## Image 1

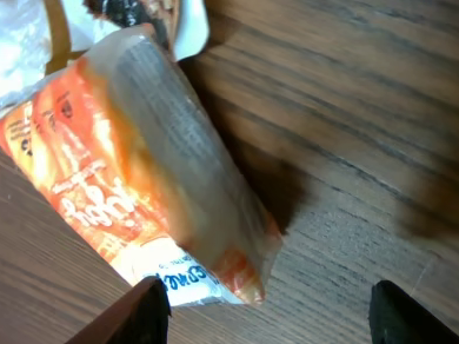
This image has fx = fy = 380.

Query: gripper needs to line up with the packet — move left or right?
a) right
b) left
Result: b) left
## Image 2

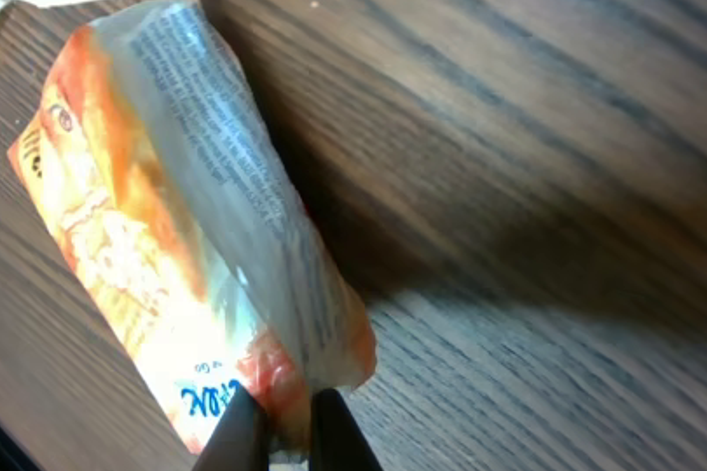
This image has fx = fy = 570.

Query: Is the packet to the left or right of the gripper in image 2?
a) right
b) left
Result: b) left
